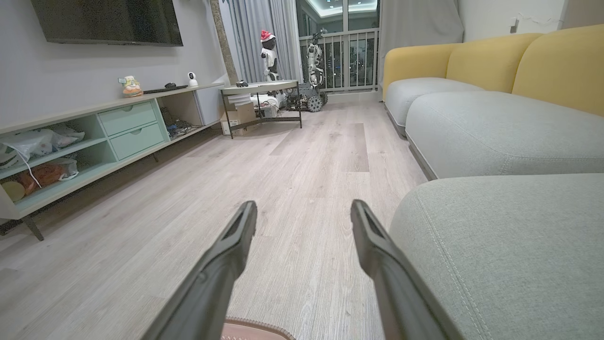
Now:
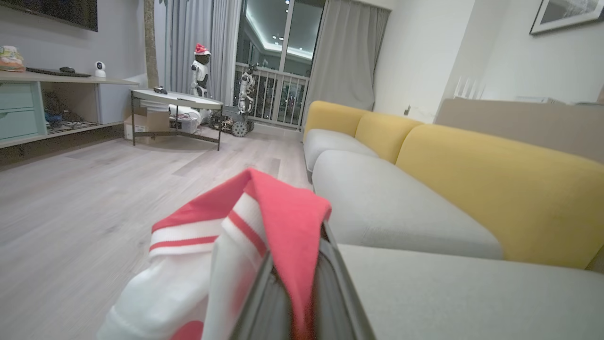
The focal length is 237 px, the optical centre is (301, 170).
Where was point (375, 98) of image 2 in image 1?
[465, 25]
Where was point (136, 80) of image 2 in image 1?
[220, 81]
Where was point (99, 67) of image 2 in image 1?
[191, 77]
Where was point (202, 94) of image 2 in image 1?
[275, 79]
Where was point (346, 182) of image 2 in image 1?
[458, 121]
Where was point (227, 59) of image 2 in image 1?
[291, 37]
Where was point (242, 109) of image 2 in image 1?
[314, 83]
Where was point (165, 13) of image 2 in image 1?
[229, 11]
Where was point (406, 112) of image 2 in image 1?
[513, 29]
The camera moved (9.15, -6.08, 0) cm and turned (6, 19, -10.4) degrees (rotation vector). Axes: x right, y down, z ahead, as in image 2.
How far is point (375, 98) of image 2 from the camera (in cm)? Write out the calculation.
In image 1: (465, 25)
Lens distortion: small
With the camera's turn undone = (465, 25) rotated by (-6, -19, 10.4) degrees = (379, 95)
Shift in x = 379 − 375 = 4 px, too small to triangulate
Depth ≈ 341.1 cm
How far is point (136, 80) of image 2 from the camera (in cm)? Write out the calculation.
In image 1: (220, 81)
Lens distortion: small
With the camera's turn undone = (220, 81) rotated by (-6, -19, 10.4) degrees = (142, 73)
Shift in y = 73 − 80 = -7 px, too small to triangulate
Depth ≈ 271.4 cm
